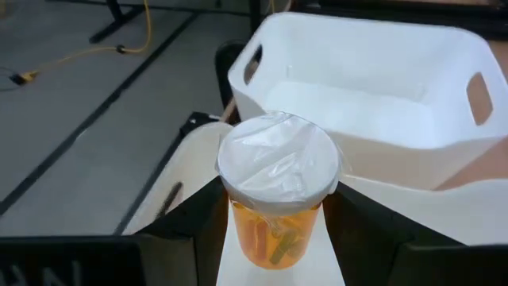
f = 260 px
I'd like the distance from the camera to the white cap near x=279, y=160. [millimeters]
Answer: The camera is 92 millimeters from the white cap near x=279, y=160.
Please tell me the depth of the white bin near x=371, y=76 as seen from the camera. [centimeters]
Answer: Somewhere near 28.6 centimeters.
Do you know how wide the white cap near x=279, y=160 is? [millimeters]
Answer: Approximately 43 millimeters.
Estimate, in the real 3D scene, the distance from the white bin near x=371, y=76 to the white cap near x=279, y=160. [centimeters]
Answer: That's roughly 24.2 centimeters.
